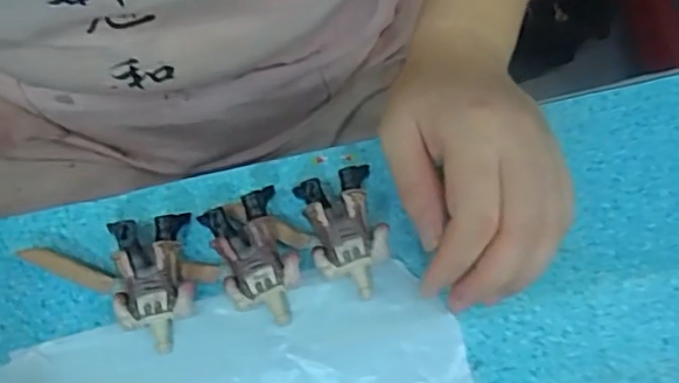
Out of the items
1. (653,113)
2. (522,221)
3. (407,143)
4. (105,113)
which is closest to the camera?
(522,221)

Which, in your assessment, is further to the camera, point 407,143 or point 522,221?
point 407,143

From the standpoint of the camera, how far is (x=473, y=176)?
0.270 m

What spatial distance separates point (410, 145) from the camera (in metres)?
0.297

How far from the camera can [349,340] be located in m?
0.305

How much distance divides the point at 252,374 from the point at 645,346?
0.180m

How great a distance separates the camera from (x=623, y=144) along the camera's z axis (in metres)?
0.338

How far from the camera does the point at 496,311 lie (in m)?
0.310

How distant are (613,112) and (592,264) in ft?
0.270

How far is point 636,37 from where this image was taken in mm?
998

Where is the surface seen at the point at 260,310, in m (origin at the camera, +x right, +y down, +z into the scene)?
(-0.036, 0.054, 0.307)

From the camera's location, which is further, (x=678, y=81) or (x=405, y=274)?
(x=678, y=81)

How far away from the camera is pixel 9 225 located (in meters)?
0.322

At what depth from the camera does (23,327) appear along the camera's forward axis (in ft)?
1.005

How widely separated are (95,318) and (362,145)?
5.96 inches

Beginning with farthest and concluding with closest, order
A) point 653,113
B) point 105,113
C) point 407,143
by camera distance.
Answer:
point 105,113 > point 653,113 > point 407,143

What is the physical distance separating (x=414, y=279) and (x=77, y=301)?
157 millimetres

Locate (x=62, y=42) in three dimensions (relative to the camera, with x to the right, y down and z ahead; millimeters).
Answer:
(-132, -71, 318)

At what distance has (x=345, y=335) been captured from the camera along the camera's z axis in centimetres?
30.5

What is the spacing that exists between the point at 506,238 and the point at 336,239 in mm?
77

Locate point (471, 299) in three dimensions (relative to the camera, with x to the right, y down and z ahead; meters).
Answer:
(0.056, 0.046, 0.284)

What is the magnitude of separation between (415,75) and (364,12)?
142mm

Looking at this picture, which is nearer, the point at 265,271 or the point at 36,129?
the point at 265,271
